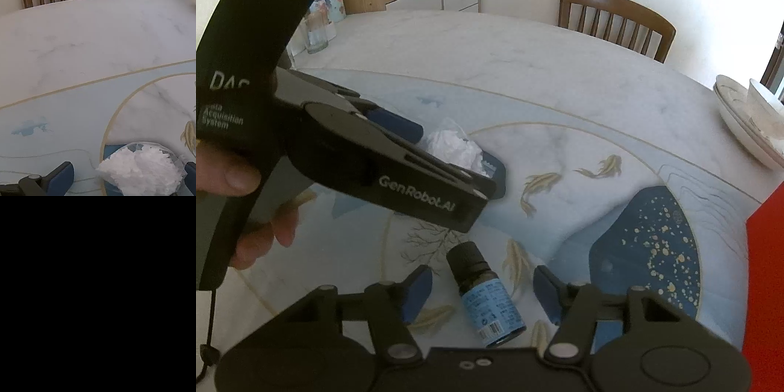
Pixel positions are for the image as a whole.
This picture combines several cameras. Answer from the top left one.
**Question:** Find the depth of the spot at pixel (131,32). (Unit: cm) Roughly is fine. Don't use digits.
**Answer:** Thirty-three centimetres

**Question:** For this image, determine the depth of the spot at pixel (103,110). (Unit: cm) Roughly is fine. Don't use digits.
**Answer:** Twenty-one centimetres

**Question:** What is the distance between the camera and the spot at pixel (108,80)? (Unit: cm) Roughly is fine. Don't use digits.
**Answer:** Twenty-four centimetres

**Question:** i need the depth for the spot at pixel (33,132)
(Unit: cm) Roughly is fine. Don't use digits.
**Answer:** Twenty centimetres

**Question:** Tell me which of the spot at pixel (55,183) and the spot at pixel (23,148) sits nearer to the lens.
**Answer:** The spot at pixel (55,183)

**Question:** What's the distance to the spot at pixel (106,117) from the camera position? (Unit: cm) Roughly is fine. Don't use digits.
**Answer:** Twenty centimetres

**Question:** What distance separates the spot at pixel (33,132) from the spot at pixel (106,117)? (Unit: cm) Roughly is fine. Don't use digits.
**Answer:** Seven centimetres

